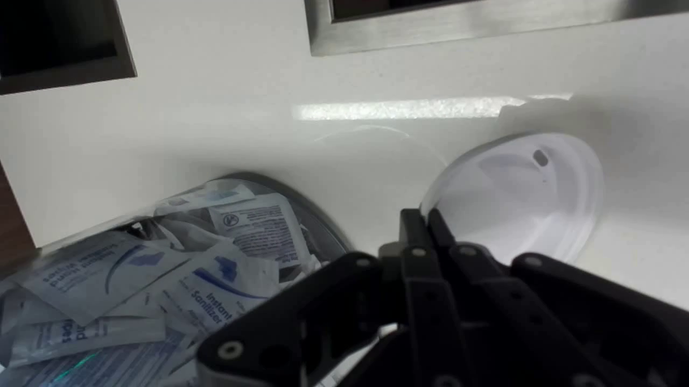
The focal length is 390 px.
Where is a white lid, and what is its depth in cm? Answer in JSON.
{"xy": [530, 202], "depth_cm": 18.0}
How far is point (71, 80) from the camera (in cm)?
38.7
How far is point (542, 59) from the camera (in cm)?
17.8
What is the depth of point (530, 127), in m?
0.190
